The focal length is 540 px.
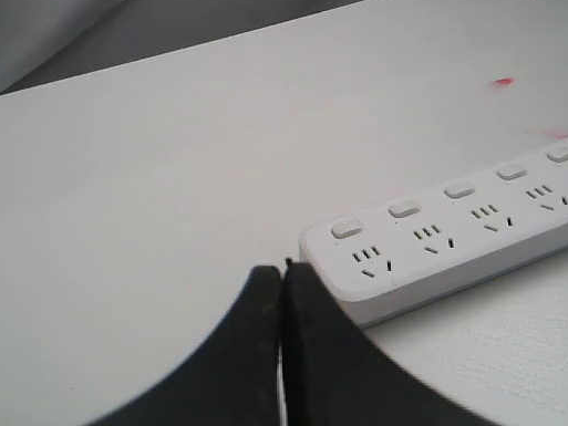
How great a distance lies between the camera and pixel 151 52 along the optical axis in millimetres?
988

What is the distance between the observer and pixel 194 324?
1.087 ft

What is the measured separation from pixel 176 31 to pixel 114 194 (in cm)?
64.0

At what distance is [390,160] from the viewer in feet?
1.447

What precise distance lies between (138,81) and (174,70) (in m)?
0.042

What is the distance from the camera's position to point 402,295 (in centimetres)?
30.5

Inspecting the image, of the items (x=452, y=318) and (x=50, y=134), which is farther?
(x=50, y=134)

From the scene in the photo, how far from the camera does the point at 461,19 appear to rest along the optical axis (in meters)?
0.648

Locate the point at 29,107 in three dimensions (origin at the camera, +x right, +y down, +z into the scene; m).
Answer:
(-0.269, -0.111, 0.572)

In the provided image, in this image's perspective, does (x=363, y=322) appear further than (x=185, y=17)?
No

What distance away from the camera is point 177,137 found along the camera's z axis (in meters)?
0.498

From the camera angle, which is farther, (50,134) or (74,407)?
(50,134)

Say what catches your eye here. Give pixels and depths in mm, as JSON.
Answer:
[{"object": "power strip", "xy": [467, 220], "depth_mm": 336}]

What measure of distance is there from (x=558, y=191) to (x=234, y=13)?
0.817m

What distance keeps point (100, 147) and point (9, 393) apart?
0.247 meters

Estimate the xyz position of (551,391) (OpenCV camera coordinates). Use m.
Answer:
(0.133, 0.088, 0.281)

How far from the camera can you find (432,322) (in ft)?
1.043

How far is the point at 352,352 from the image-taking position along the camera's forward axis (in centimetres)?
8.4
